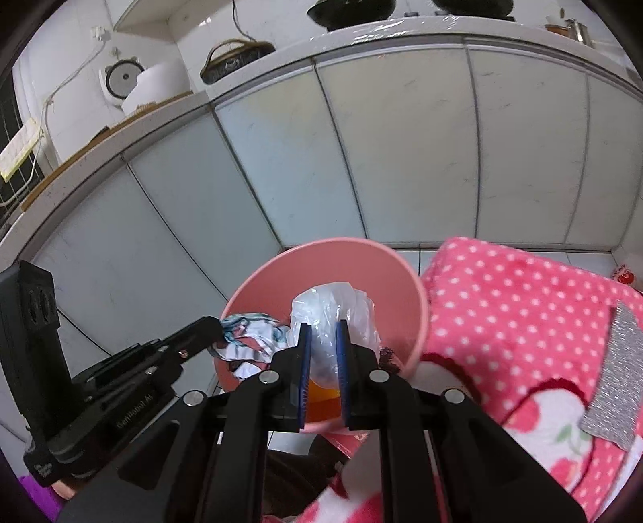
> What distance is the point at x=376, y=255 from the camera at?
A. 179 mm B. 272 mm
B.
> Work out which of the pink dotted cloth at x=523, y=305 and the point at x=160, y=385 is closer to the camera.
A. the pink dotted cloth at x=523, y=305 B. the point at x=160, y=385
B.
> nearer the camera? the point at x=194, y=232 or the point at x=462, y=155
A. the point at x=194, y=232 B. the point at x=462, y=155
B.
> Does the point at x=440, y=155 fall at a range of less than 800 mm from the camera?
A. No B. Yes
B.
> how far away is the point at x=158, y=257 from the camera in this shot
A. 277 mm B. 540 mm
B.
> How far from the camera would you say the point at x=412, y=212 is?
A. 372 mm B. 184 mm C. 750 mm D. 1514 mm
C.
